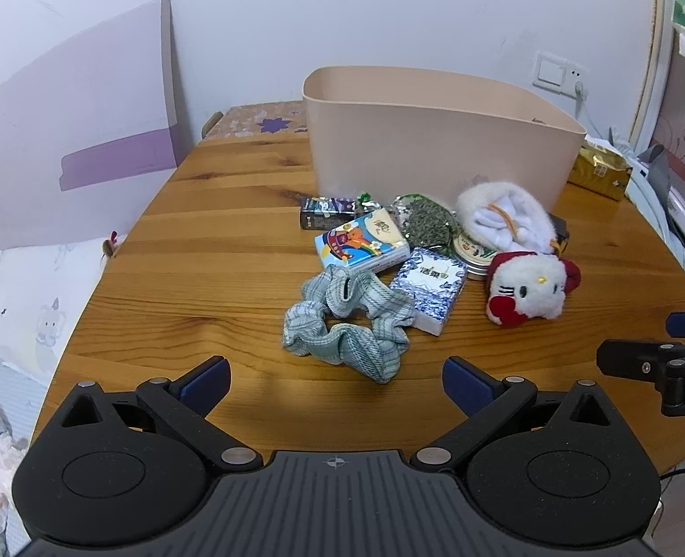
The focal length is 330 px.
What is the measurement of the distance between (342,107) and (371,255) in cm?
12.1

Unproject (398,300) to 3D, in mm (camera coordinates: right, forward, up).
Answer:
(34, 198, -13)

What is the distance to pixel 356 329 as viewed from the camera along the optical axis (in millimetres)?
190

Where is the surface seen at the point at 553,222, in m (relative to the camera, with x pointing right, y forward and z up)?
(0.209, 0.277, 0.055)

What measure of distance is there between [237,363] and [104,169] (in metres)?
0.68

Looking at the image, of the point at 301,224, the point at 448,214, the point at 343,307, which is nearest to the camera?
the point at 343,307

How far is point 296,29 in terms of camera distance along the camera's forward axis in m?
0.52

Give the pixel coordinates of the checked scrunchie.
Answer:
(347, 316)

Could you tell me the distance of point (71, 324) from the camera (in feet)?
1.84

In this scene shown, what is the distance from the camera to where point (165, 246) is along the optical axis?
0.30 m

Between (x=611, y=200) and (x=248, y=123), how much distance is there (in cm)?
63.9

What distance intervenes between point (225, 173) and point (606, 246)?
49.5cm

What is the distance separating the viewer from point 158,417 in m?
0.07

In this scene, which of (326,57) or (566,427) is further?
(326,57)

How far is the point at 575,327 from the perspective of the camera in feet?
0.75

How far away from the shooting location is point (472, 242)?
27.0 cm

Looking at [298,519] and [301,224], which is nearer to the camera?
[298,519]

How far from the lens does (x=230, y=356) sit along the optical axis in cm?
21.8
